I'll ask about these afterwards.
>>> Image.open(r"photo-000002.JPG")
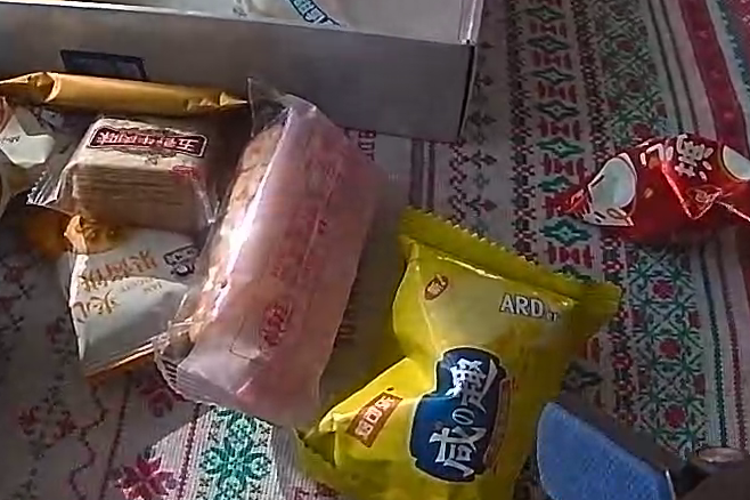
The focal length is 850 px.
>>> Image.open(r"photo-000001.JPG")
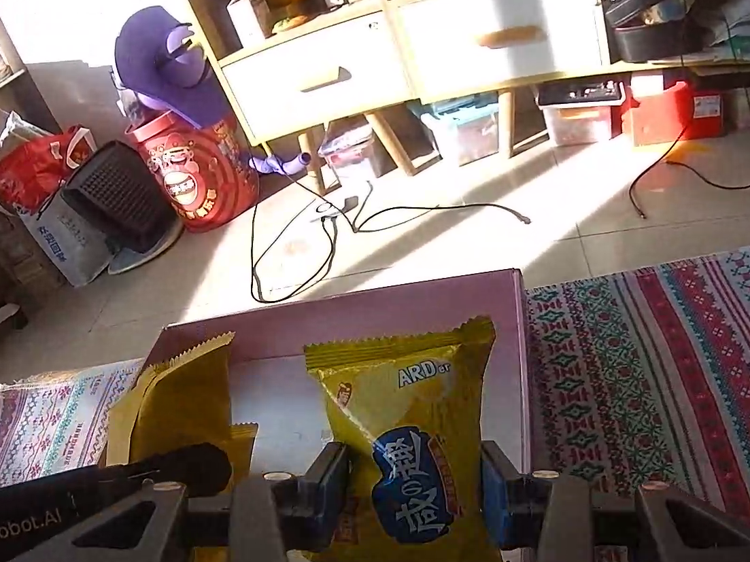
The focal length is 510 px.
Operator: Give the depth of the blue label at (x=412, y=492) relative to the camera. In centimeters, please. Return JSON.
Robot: {"value_cm": 11.9}
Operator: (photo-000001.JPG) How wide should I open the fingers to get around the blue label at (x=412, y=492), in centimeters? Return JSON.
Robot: {"value_cm": 1.8}
